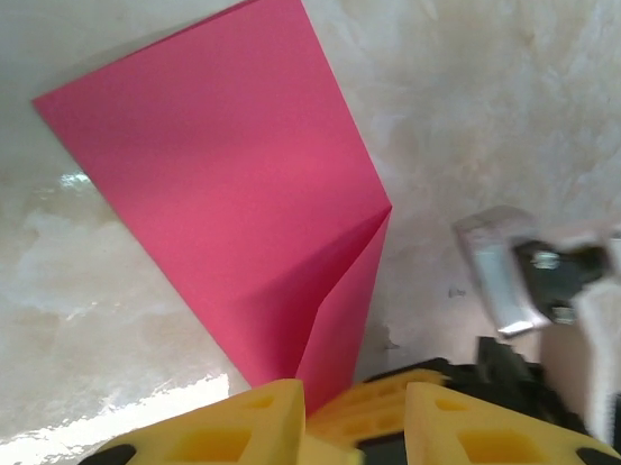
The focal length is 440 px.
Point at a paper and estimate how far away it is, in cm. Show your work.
Position in the image: (218, 140)
Endpoints: (162, 41), (329, 398)
Apparent size = sqrt((329 - 162)^2 + (398 - 41)^2) = 394 px
Real size ≈ 13.9 cm
Distance = focal length * real size / apparent size = 440 * 13.9 / 394 = 15.5 cm
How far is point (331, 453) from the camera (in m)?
0.135
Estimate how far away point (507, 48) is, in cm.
24.9
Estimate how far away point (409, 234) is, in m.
0.224
